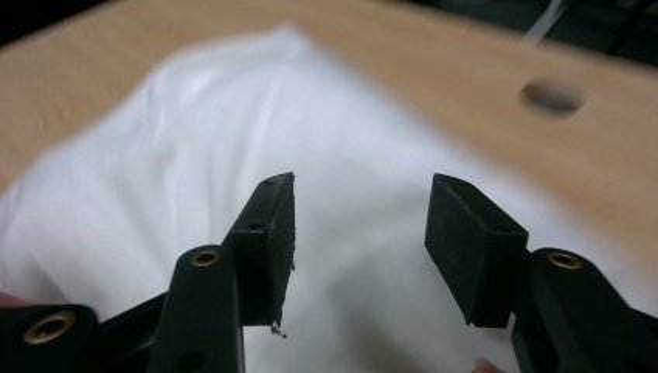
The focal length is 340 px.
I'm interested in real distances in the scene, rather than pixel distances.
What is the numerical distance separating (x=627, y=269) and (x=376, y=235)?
5.93 inches

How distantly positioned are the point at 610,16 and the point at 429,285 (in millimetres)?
1946

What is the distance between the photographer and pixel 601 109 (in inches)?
11.40

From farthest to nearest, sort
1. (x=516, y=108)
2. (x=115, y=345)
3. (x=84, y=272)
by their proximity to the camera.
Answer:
1. (x=516, y=108)
2. (x=84, y=272)
3. (x=115, y=345)

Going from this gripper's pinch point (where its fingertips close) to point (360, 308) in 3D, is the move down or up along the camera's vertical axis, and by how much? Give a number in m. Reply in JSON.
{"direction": "down", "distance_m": 0.064}

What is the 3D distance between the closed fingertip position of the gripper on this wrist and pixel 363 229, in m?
0.119

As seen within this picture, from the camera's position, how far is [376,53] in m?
0.359

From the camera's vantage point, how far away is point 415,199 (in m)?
0.239

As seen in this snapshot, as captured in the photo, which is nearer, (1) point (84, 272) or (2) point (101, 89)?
(1) point (84, 272)

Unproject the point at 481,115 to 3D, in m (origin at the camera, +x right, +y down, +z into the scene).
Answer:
(0.133, -0.061, 0.291)

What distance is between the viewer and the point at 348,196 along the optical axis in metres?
0.245

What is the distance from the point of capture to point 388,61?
0.348 m

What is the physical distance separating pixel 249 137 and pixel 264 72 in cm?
9.5

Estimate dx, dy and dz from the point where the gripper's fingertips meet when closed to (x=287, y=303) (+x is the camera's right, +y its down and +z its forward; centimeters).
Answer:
(-3.3, 6.3, 8.6)

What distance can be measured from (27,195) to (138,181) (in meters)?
0.082

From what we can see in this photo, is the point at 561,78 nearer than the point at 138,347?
No

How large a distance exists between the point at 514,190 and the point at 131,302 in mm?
264

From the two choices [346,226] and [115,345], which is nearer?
[115,345]

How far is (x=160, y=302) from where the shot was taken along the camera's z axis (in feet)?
0.221

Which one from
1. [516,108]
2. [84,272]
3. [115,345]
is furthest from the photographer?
[516,108]

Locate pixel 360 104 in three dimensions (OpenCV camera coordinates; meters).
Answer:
(0.029, -0.074, 0.307)

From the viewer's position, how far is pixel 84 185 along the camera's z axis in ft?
0.856

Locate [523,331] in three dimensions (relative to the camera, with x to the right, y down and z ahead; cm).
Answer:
(3.9, 2.9, 6.7)

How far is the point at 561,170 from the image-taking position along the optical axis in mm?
250

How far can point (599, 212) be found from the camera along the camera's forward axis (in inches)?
8.91

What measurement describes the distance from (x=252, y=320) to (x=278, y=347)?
119mm

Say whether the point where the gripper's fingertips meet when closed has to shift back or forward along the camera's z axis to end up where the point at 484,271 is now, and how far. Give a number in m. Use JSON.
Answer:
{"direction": "back", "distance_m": 0.040}
